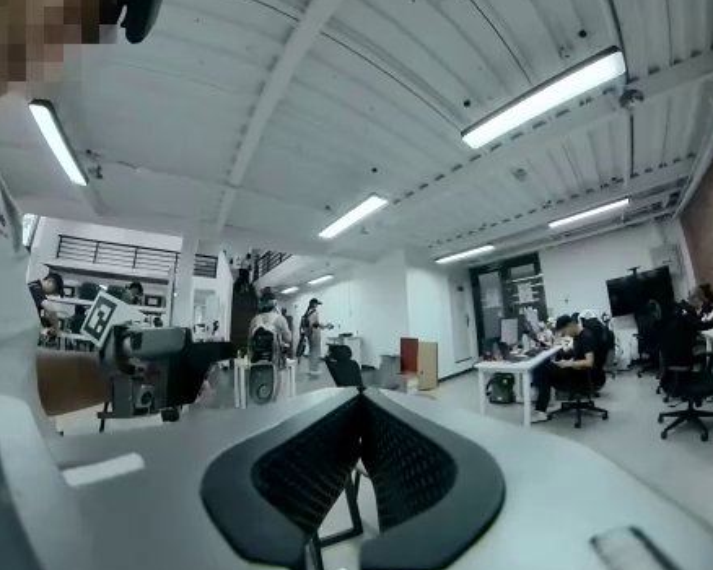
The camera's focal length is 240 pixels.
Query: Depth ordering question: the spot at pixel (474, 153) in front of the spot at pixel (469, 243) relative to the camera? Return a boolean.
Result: true
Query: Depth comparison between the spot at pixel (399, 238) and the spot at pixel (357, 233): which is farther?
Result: the spot at pixel (399, 238)
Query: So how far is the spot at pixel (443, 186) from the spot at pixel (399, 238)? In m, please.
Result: about 2.07 m
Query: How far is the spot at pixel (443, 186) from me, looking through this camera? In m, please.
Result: about 2.62 m
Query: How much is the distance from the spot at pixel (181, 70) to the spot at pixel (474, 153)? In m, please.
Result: about 2.70 m
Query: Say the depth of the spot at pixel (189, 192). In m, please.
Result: about 2.75 m
